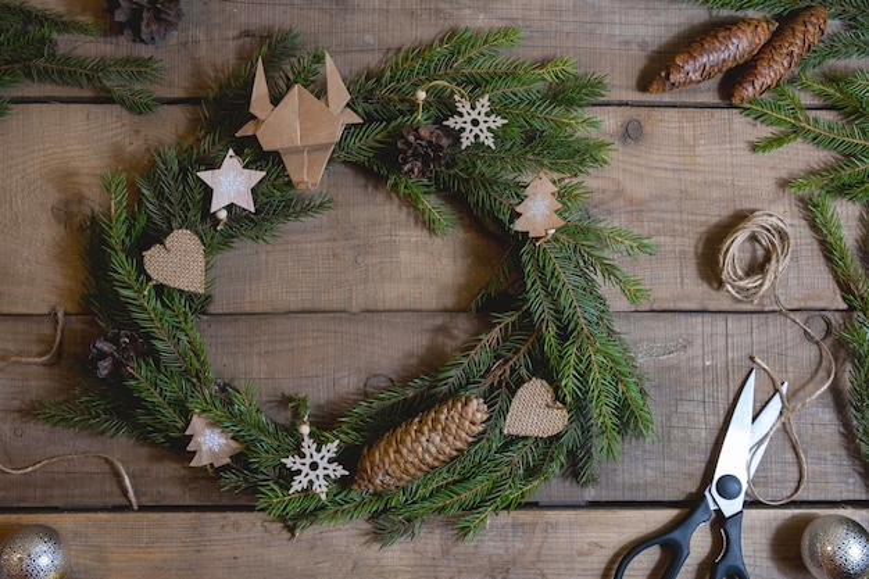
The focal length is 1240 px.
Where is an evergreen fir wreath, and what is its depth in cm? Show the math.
Position in the image: (422, 413)
Edges: (43, 404), (643, 238)
Span in the image = √((643 - 43)² + (404 - 238)²) = 623 px
True span ≈ 49.3 cm
Depth = focal length · true span / span in the image = 1240 · 49.3 / 623 = 98.1 cm
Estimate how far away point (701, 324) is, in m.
1.024
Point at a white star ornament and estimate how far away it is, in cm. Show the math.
Position in the image: (232, 183)
Edges: (200, 171), (251, 193)
Span in the image = √((251 - 200)² + (193 - 171)²) = 56 px
True span ≈ 4.4 cm
Depth = focal length · true span / span in the image = 1240 · 4.4 / 56 = 97.4 cm
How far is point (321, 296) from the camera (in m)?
1.015
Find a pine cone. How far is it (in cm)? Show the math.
Position in the image: (421, 445)
Edges: (353, 486), (485, 406)
Span in the image = √((485 - 353)² + (486 - 406)²) = 154 px
True span ≈ 11.8 cm
Depth = focal length · true span / span in the image = 1240 · 11.8 / 154 = 95.0 cm
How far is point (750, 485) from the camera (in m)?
1.013
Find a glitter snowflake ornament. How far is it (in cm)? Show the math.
Position in the image: (314, 464)
Edges: (306, 424), (322, 499)
Span in the image = √((322 - 306)² + (499 - 424)²) = 77 px
True span ≈ 6.0 cm
Depth = focal length · true span / span in the image = 1240 · 6.0 / 77 = 96.6 cm
